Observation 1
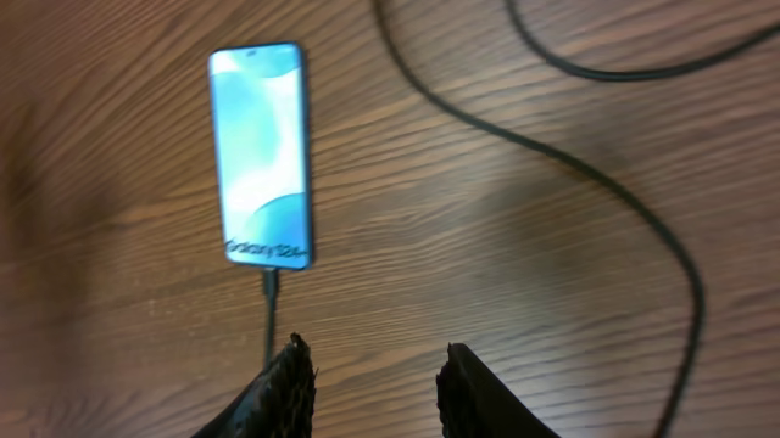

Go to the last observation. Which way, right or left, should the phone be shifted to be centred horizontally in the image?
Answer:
right
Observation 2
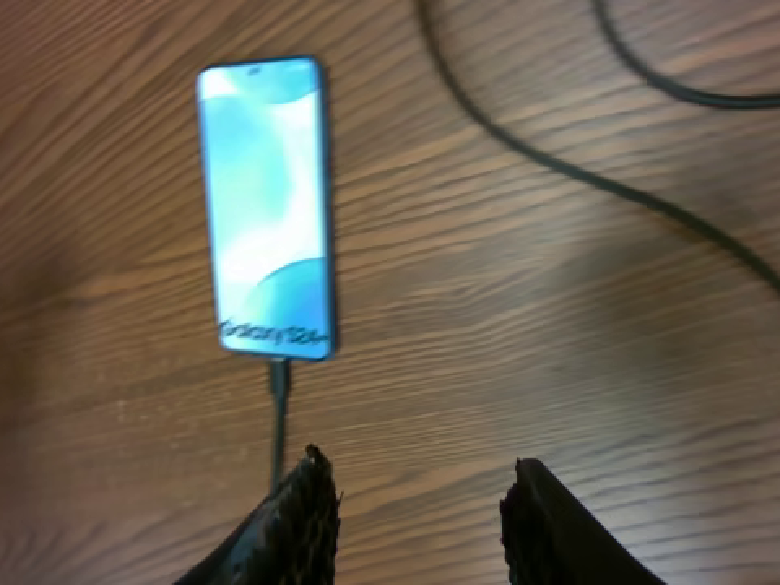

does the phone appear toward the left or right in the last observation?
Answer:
left
